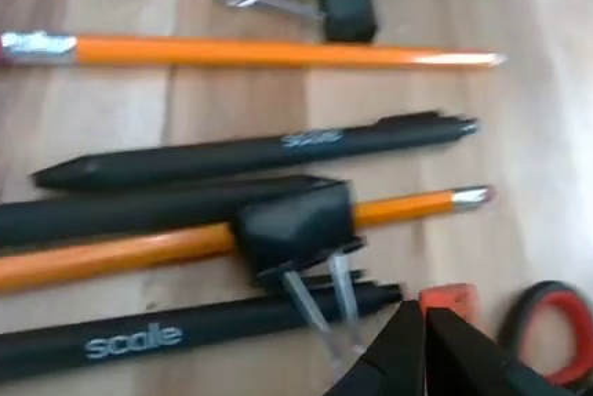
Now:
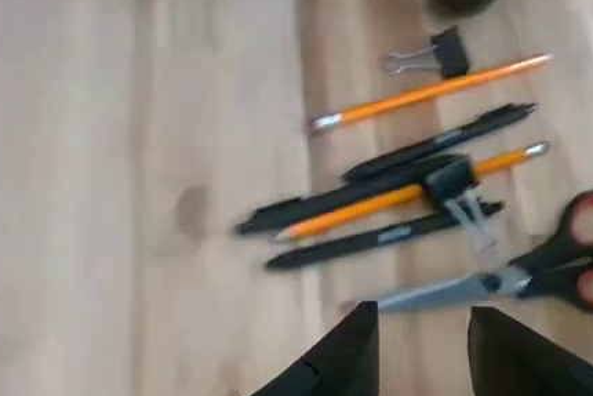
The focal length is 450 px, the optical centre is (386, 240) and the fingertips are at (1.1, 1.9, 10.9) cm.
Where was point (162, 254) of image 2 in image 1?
out of view
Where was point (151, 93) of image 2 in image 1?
out of view
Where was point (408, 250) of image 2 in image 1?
[172, 378]
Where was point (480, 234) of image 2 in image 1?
[345, 350]
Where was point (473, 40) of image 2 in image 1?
out of view
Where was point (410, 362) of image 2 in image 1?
out of view
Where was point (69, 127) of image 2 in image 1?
out of view
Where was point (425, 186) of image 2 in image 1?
[242, 234]
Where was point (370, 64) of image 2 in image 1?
out of view
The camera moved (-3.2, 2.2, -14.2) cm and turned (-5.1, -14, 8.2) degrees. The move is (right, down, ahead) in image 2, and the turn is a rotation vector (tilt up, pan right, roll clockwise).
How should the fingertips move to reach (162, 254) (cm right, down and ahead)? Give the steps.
Match in image 1: out of view, so can't triangulate
Depth by eye ≈ 23.3 cm
Right of the camera = (x − centre x) × depth ÷ focal length = (162 − 386) × 23.3 ÷ 450 = -11.6 cm
Down from the camera = (y − centre y) × depth ÷ focal length = (254 − 240) × 23.3 ÷ 450 = 0.7 cm
From the fingertips = (right, down, depth) − fingertips = (-11.6, 0.7, 23.3) − (1.1, 1.9, 10.9) = (-12.7, -1.2, 12.4) cm
Between the fingers? no
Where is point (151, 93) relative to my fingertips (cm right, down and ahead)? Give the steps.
Match in image 1: out of view, so can't triangulate
Depth by eye ≈ 26.0 cm
Right of the camera ≈ -13.8 cm
Down from the camera ≈ -8.6 cm
From the fingertips = (right, down, depth) − fingertips = (-13.8, -8.6, 26.0) − (1.1, 1.9, 10.9) = (-14.9, -10.5, 15.1) cm
Between the fingers? no
